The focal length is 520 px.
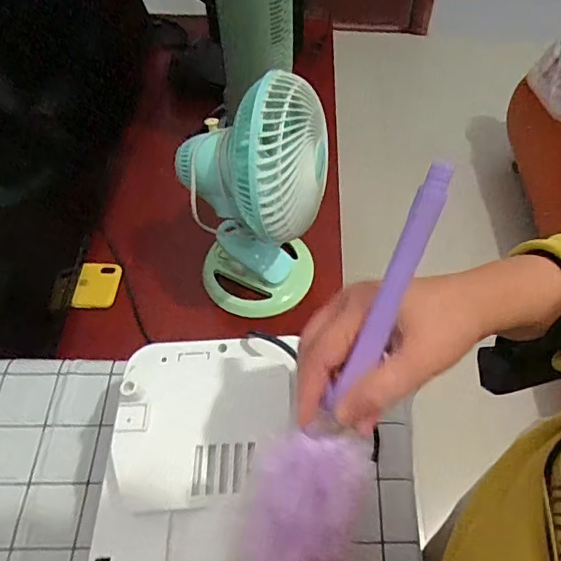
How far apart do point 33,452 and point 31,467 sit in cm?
1.5

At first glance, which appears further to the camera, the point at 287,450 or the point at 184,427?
the point at 184,427

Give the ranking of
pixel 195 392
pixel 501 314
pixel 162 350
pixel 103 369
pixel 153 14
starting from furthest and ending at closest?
pixel 153 14
pixel 103 369
pixel 162 350
pixel 195 392
pixel 501 314

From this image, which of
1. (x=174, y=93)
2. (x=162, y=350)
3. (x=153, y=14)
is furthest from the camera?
(x=153, y=14)

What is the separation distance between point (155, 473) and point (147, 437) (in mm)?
32

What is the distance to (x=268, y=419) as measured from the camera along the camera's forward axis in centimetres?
44.9

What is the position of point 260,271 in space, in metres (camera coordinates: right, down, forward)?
(-0.029, -0.014, 0.807)

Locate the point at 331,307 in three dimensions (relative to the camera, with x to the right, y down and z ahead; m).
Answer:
(0.032, 0.017, 0.325)

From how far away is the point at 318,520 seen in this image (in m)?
0.31

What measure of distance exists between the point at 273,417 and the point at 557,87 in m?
1.50

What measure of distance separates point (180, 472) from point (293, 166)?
13.51 inches

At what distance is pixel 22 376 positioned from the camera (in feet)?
2.02

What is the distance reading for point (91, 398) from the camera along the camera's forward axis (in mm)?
598

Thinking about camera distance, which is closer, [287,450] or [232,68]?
[287,450]

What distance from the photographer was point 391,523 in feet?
1.72

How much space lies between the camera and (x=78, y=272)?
0.86 m

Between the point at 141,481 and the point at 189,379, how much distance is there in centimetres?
9.0

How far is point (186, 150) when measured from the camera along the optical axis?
68.4 cm

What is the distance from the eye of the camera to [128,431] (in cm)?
45.4

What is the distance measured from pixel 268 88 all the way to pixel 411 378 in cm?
41.9

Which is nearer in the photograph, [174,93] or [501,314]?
[501,314]

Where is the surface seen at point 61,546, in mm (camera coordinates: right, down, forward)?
(-210, 255, 527)

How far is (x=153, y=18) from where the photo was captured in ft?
4.04
